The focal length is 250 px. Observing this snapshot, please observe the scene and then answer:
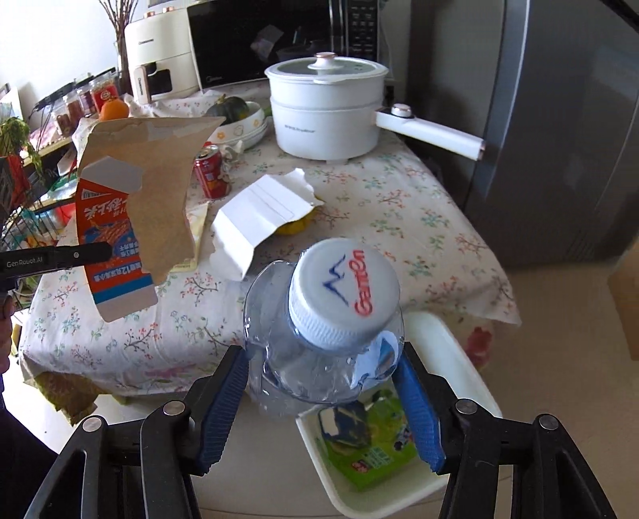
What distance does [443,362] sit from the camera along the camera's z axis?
348mm

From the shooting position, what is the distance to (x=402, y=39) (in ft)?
2.131

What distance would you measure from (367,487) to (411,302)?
0.319 metres

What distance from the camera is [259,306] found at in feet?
0.360

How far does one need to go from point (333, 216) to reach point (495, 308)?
28.2 cm

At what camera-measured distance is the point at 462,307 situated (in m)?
0.345

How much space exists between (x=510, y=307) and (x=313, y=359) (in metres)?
0.363

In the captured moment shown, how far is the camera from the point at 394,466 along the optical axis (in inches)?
14.31

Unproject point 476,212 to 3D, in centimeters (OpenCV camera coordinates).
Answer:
(36.9, -12.6, 55.6)

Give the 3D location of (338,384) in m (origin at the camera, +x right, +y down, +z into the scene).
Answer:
(0.007, 0.044, 0.096)

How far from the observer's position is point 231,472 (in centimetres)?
44.7

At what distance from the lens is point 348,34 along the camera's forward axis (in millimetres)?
507

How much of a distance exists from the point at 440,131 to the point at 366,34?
1.242 feet

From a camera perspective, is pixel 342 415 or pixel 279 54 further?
pixel 279 54

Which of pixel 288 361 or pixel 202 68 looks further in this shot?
pixel 202 68

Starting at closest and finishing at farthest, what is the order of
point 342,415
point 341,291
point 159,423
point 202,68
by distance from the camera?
point 159,423
point 341,291
point 342,415
point 202,68

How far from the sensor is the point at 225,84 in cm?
60.1

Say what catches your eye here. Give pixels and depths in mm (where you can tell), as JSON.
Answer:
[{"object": "white cap", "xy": [345, 293], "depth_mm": 90}, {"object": "clear plastic bottle", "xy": [319, 359]}, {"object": "white bin", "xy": [459, 359], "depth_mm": 314}, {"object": "grey fridge", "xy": [559, 119]}, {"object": "green wrapper", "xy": [371, 455], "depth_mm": 384}]
